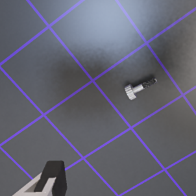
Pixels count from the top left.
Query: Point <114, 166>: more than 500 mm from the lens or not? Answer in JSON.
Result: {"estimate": false}
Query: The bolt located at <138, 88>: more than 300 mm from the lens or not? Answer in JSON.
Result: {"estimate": false}
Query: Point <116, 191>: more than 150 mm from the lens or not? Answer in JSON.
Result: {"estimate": true}
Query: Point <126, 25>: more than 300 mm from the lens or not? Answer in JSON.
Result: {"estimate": false}
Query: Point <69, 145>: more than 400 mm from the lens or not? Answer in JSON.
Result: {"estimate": false}
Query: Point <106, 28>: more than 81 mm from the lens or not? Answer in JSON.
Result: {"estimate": true}
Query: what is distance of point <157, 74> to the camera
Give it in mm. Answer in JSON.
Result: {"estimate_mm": 184}
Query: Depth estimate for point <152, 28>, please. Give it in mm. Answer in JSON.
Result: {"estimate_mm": 173}
